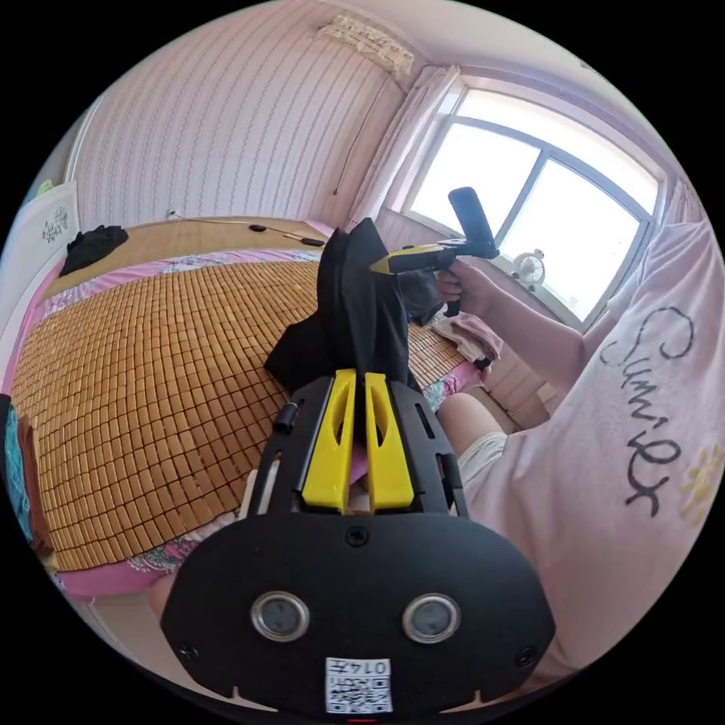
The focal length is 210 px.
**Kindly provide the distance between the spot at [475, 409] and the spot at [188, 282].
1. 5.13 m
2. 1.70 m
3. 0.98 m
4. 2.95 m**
3.

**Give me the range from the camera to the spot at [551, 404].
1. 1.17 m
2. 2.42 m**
1.

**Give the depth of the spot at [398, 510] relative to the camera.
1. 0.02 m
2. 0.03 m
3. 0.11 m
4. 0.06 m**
4.

